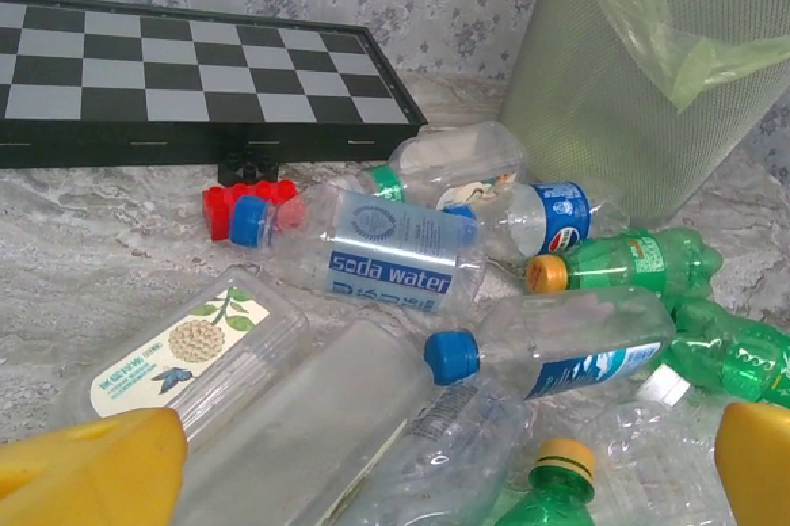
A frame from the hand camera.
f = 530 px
1. What is the depth gap between the gripper fingertips and the pale-green bin at [651, 88], along the approach direction only?
Around 0.339 m
2. which direction should the robot hand go, and how much, to face the pale-green bin at [651, 88] straight on
Right: 0.153 m, then up: 0.001 m
